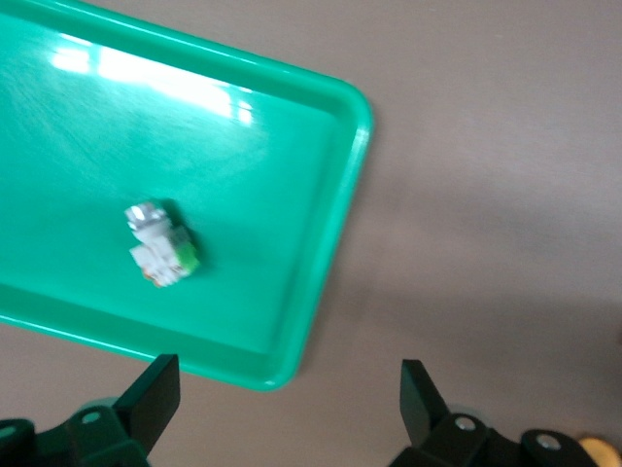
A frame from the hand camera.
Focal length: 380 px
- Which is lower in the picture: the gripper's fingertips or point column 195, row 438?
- Point column 195, row 438 is lower in the picture.
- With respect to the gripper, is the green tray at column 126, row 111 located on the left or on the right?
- That's left.
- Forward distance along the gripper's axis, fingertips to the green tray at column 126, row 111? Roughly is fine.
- The green tray at column 126, row 111: 13 centimeters.
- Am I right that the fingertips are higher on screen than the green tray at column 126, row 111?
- No.
